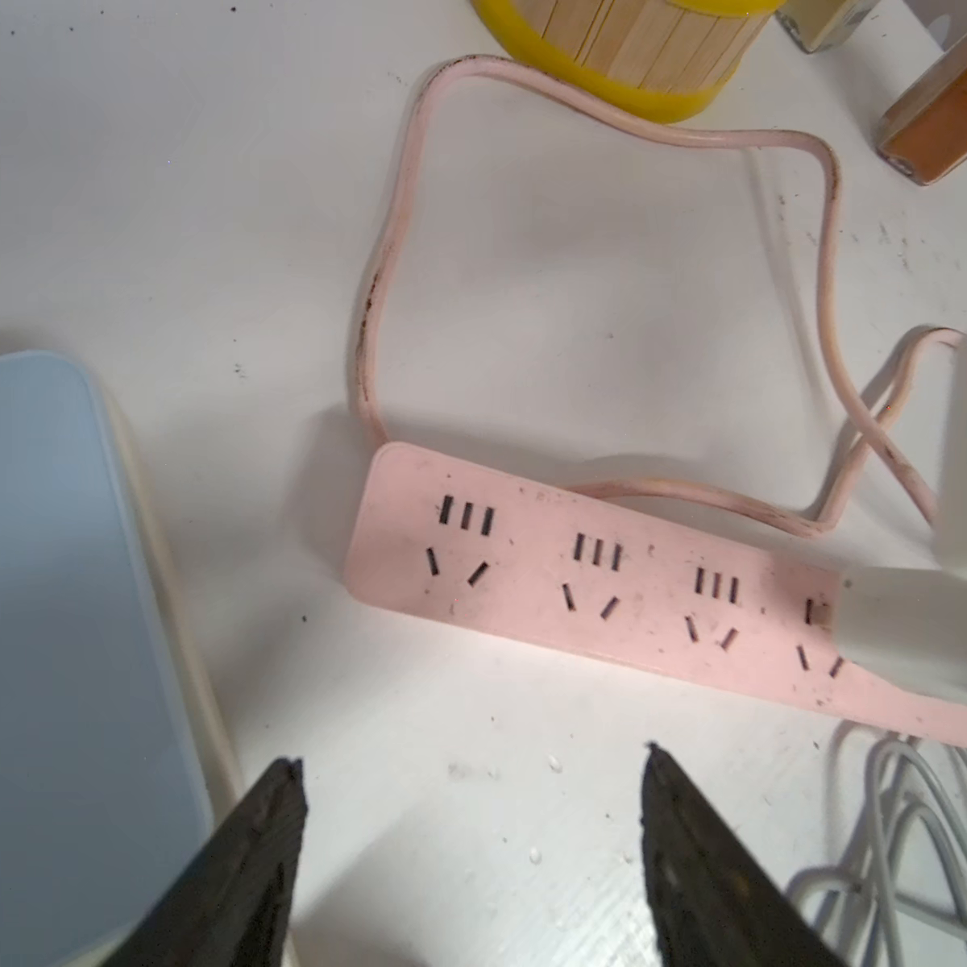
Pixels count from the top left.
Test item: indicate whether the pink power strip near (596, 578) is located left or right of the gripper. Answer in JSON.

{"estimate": "right"}

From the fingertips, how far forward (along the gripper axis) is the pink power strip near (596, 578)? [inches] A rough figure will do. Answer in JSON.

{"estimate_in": 3}

